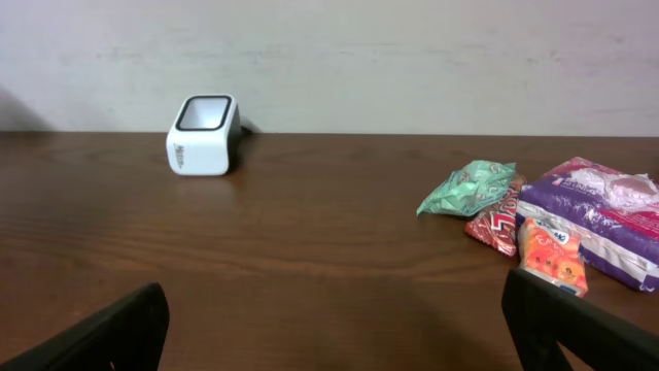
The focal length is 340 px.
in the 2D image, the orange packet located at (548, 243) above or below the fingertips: above
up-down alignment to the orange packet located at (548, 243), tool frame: 0.10 m down
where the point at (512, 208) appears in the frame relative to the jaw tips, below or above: above
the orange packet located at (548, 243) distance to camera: 0.30 m
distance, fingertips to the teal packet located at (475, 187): 0.32 m
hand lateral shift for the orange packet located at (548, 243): 0.20 m to the right
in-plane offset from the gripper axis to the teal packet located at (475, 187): 0.16 m to the right / 0.09 m down
